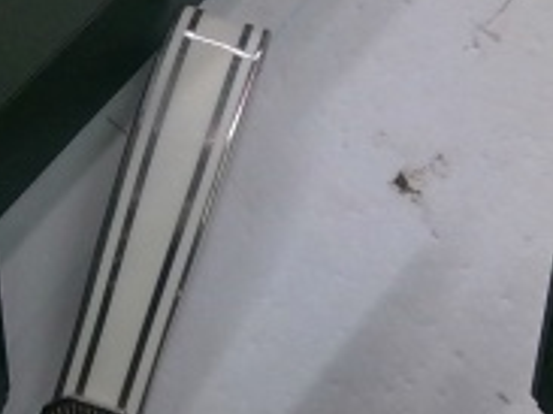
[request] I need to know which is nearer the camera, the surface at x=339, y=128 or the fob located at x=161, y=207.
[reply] fob located at x=161, y=207
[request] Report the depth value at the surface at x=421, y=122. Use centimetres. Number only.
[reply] 13.9
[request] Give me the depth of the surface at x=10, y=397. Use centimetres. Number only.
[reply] 10.7
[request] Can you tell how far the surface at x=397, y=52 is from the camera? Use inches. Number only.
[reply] 5.6
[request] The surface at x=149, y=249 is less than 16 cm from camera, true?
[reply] Yes.
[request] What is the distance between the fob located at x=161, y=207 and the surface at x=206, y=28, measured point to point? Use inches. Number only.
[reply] 1.3
